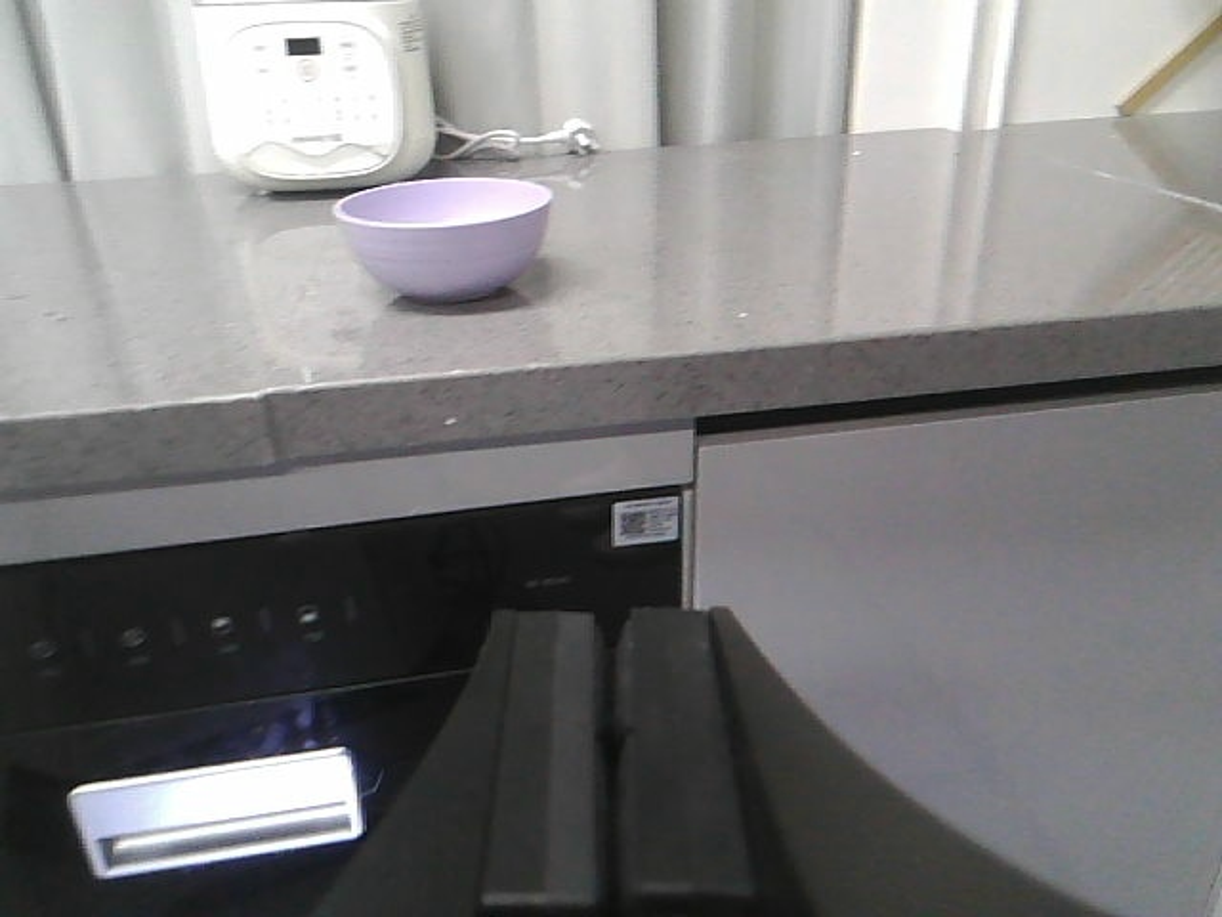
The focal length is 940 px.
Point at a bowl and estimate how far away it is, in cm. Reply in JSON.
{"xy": [443, 239], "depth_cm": 54.3}
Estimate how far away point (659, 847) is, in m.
0.076
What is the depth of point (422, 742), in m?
0.600
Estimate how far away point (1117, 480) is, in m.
0.600
